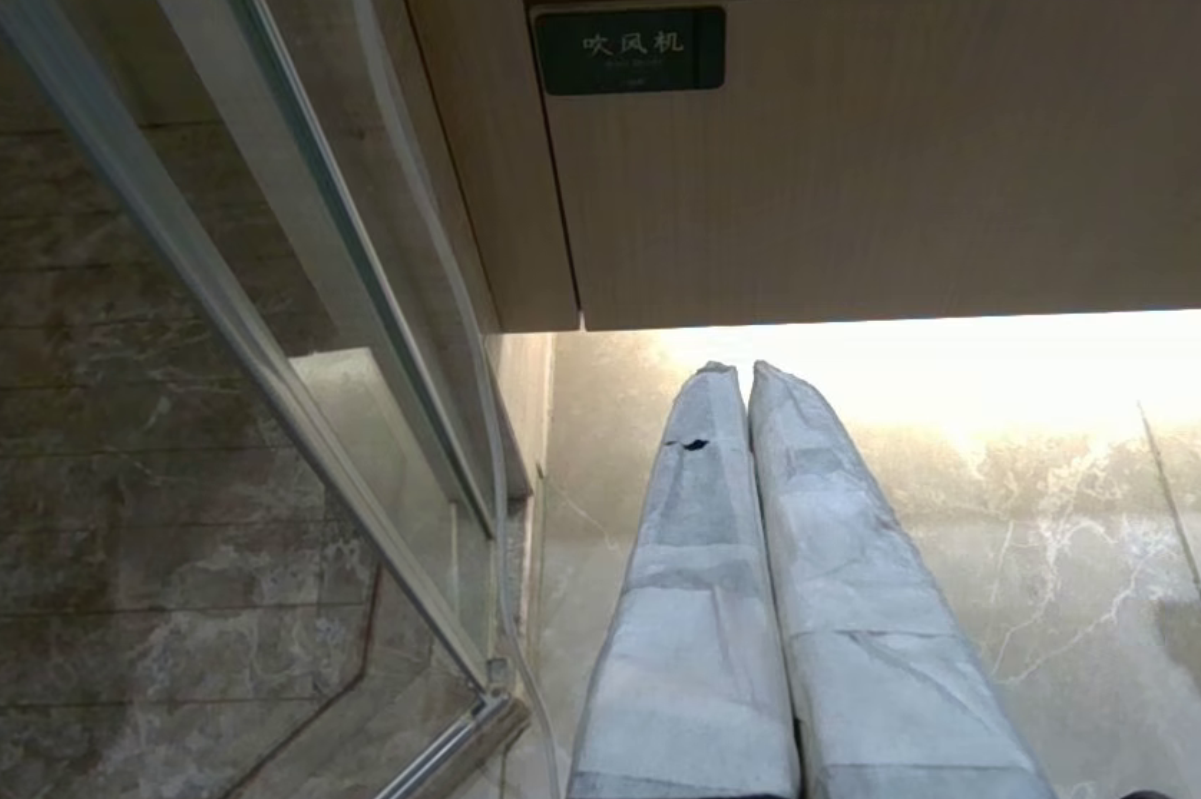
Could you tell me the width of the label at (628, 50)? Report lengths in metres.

Around 0.04 m, I'd say.

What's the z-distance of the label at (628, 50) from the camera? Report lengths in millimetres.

Depth: 458 mm.

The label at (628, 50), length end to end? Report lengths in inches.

Approximately 4 in.

